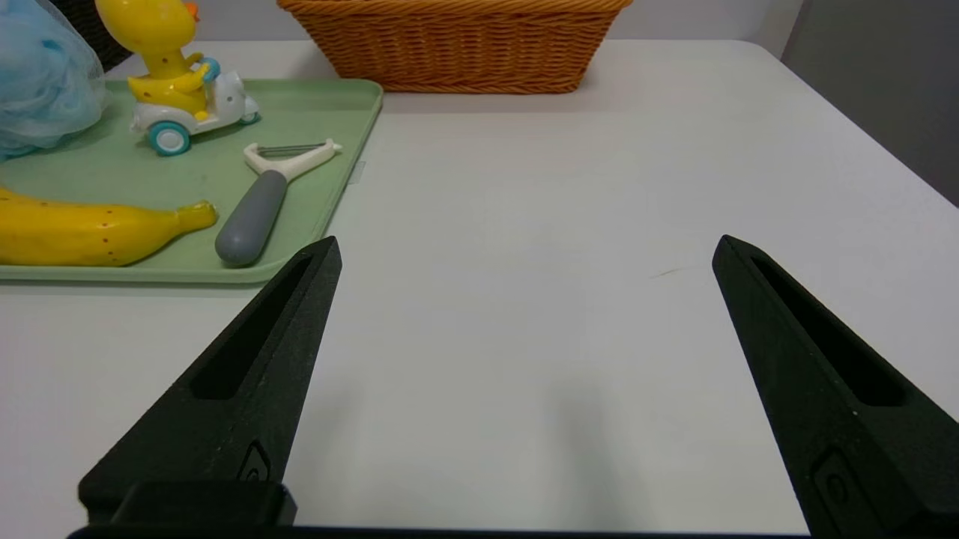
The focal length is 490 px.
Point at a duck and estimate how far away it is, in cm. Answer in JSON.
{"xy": [151, 25], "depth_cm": 31.8}
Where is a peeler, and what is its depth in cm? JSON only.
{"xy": [241, 238], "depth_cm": 26.7}
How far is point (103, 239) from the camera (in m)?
0.259
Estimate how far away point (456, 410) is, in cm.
20.8
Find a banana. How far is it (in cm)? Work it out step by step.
Pixel: (55, 233)
Opposite edges: (105, 266), (108, 204)
Size in pixels = sqrt((108 - 105)^2 + (266 - 204)^2) = 62 px
True size ≈ 3.5 cm
Depth = focal length * true size / size in pixels = 490 * 3.5 / 62 = 27.7 cm
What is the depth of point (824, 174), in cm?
34.0
